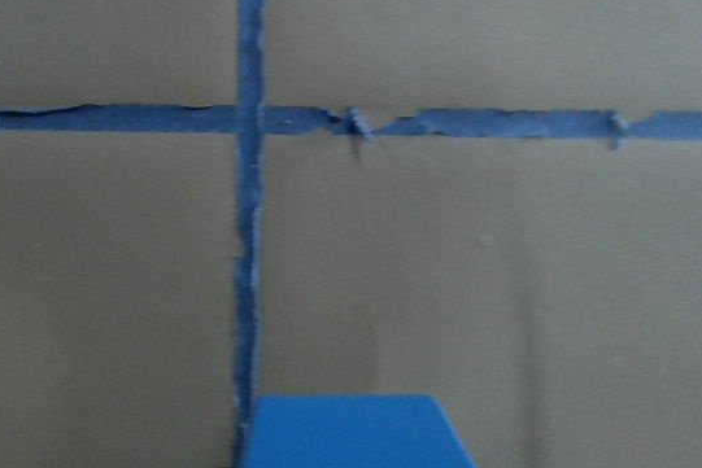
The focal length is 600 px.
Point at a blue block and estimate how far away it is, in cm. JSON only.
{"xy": [312, 441], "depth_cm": 14.0}
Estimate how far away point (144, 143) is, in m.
0.212
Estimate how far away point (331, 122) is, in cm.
21.0
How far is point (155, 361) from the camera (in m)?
0.208
